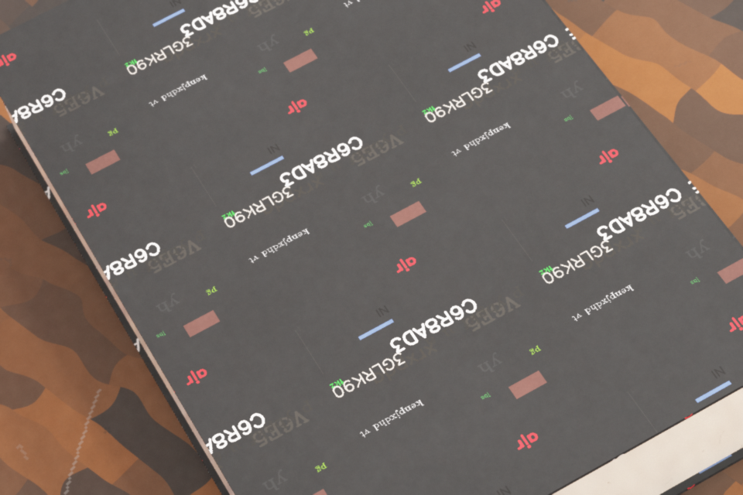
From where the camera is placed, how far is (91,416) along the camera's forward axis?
54.7 centimetres

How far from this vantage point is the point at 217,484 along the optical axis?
20.95 inches

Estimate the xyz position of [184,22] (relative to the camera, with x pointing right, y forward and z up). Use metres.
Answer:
(-0.045, 0.566, 0.054)

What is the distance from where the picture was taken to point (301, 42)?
21.97 inches

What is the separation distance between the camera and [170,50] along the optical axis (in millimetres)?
562

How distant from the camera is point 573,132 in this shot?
53.3 cm

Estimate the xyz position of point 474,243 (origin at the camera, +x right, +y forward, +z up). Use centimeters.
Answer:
(2.3, 52.1, 0.1)

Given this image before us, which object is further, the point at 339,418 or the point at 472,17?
the point at 472,17

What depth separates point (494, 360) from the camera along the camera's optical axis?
1.651 feet

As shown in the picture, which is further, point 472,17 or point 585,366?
point 472,17

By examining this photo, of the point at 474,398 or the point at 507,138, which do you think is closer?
the point at 474,398

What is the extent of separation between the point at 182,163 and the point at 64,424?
0.07 metres

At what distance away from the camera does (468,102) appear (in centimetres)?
54.2

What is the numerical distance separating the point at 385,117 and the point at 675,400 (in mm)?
100

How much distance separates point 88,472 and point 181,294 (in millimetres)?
50

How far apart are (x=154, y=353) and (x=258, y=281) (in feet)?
0.09

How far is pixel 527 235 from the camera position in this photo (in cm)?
52.0

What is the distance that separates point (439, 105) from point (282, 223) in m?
0.05

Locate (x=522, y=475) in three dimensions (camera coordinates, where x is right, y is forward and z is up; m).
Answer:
(0.031, 0.488, -0.047)

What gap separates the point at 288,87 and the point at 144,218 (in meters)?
0.05

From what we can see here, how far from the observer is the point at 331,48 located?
0.56m
